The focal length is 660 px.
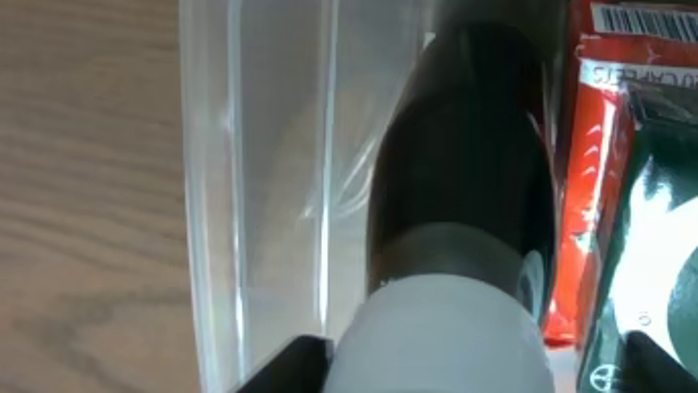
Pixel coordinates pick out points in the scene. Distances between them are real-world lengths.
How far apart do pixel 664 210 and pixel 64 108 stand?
177mm

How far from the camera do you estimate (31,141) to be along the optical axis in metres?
0.222

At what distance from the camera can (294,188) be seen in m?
0.205

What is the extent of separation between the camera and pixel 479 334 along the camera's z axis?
3.04 inches

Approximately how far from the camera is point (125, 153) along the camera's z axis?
0.706ft

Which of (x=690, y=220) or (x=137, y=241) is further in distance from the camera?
(x=137, y=241)

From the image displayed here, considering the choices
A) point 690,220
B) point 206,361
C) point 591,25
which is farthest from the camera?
point 206,361

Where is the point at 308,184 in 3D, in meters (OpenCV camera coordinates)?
(-0.011, -0.004, 0.203)

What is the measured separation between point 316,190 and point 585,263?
9.0 cm

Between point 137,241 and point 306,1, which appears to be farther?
point 137,241

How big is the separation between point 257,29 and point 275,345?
11.2 cm

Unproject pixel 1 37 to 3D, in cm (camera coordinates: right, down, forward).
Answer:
(-9.9, -4.7, 20.6)

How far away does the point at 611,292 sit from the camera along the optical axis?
0.115 m

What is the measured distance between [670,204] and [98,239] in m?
0.189

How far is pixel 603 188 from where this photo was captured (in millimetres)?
125

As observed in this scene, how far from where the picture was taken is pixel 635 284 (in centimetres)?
11.2

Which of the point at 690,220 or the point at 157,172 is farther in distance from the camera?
the point at 157,172

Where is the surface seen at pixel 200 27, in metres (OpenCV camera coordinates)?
(-0.040, -0.047, 0.187)

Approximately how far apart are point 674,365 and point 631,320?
0.041 meters

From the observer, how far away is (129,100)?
0.673ft

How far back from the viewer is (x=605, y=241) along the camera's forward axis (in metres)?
0.114

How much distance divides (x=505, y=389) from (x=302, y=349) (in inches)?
1.12

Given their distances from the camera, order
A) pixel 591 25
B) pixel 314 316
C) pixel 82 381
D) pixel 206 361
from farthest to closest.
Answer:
1. pixel 82 381
2. pixel 206 361
3. pixel 314 316
4. pixel 591 25
